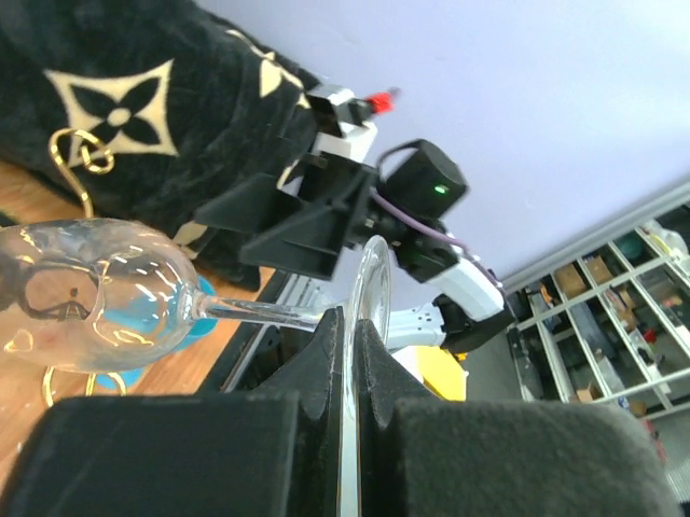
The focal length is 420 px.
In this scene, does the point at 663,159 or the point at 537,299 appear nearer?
the point at 663,159

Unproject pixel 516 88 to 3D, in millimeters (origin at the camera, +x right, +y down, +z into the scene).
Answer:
(288, -302, 727)

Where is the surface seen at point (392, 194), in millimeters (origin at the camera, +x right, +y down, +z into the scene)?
(42, -69, 429)

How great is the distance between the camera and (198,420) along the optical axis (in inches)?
1.25

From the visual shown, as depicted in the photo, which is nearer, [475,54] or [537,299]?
[475,54]

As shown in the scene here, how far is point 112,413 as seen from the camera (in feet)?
0.10

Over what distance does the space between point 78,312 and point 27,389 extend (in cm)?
40.4

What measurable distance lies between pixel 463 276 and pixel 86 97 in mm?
506

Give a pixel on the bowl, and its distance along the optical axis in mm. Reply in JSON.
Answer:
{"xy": [102, 307], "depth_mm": 156}

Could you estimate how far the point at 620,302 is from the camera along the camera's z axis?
4692 millimetres

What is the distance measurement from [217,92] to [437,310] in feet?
1.50

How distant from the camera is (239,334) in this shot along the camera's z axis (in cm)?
73.8

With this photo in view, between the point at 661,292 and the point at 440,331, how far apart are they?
4.84 m

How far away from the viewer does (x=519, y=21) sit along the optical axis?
676mm

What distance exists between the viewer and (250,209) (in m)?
0.41

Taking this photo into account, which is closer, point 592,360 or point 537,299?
point 592,360

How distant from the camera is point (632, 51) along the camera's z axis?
0.67 m

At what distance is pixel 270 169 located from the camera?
0.63m
